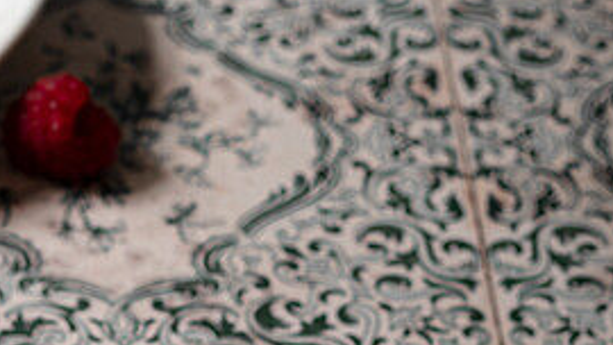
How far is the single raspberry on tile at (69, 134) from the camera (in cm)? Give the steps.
Opposite edges: (3, 129), (121, 130)
Actual size ≈ 2.5 cm
Size in pixels = √((121 − 3)² + (130 − 129)²) = 118 px
Focal length ≈ 5180 px
Depth = focal length × actual size / size in pixels = 5180 × 2.5 / 118 = 109.7 cm
